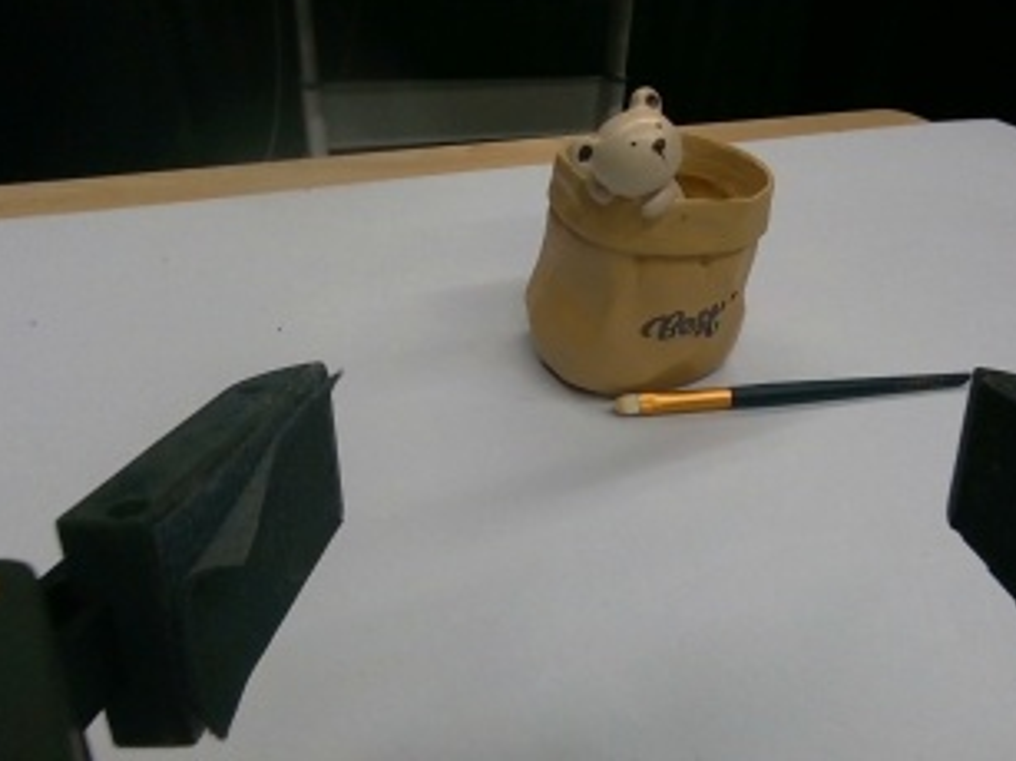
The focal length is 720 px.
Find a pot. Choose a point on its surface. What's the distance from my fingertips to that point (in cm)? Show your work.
Where the fingertips would meet: at (638, 412), depth ≈ 11.4 cm
Pot: at (643, 272), depth ≈ 23.5 cm
Forward = object depth − fingertip depth = 23.5 − 11.4 = 12.1 cm
Right of the fingertips ≈ 1.2 cm
Down from the fingertips ≈ -3.8 cm
Straight-line distance = √(forward² + right² + down²) = √(12.1² + 1.2² + (-3.8)²) = 12.7 cm
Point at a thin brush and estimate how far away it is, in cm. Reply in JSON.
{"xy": [792, 395], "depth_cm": 27.2}
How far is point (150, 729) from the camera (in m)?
0.07
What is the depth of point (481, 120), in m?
1.79
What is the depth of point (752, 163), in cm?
26.3
